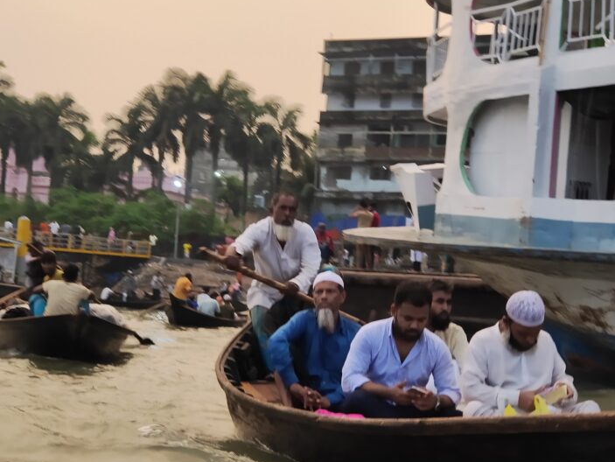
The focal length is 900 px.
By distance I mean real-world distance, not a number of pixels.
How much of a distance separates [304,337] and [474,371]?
65.0 inches

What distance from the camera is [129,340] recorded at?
15248 mm

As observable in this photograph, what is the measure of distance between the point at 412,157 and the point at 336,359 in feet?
112

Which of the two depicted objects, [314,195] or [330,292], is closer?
[330,292]

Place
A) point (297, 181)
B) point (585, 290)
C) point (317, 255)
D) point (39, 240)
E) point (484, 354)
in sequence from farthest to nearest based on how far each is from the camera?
point (297, 181), point (39, 240), point (585, 290), point (317, 255), point (484, 354)

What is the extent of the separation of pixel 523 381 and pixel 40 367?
24.3 feet

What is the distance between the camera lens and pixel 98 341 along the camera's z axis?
37.2ft

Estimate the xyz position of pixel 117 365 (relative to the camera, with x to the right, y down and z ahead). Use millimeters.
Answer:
(-2479, 1754, 11717)

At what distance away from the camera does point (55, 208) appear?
1840 inches

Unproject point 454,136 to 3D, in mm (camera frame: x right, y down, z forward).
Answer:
(1760, -1136, 10770)

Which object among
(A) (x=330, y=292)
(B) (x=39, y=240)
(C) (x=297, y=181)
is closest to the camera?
(A) (x=330, y=292)

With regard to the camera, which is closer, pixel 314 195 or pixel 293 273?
pixel 293 273

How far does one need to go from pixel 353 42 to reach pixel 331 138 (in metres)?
4.55

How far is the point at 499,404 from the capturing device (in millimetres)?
4771

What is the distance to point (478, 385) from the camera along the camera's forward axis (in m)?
4.78

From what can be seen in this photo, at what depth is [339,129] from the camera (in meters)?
41.8

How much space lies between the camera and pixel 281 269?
7431mm

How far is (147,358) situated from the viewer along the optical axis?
13.0 meters

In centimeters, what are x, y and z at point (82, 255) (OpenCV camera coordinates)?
(-1031, 114, 4118)

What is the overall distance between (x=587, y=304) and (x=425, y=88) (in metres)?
4.50

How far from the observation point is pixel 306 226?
24.7 ft

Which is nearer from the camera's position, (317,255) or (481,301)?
(317,255)

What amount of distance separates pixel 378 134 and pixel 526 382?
36.9m
